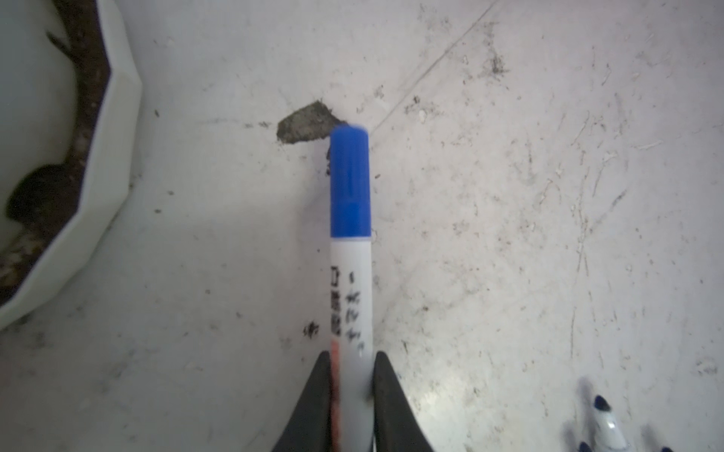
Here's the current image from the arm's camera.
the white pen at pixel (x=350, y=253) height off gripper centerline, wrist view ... Up 43 millimetres
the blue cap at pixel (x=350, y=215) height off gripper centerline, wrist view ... Up 53 millimetres
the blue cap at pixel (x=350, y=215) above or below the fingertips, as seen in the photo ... Above
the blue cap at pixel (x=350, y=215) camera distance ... 82 millimetres
